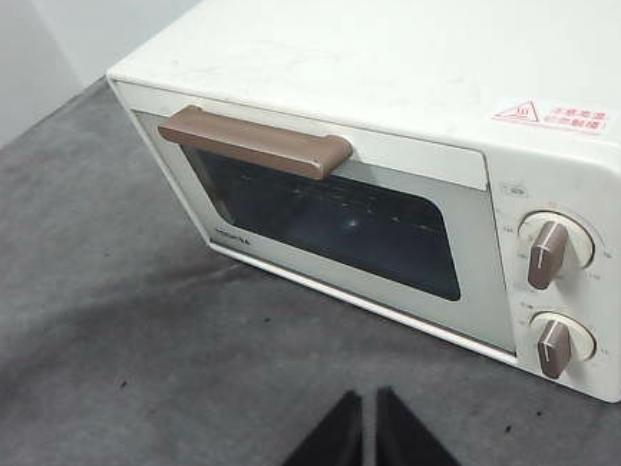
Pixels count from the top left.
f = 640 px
**Say the depth of the oven at <469, 145>. [m]**
The z-distance from the camera to the oven at <469, 145> is 0.294 m.

**The gripper should point straight at the oven at <469, 145>. How far must it move in each in-plane direction (m)?**
To aim the arm at the oven at <469, 145>, jog it 0.047 m to the right and 0.013 m up.

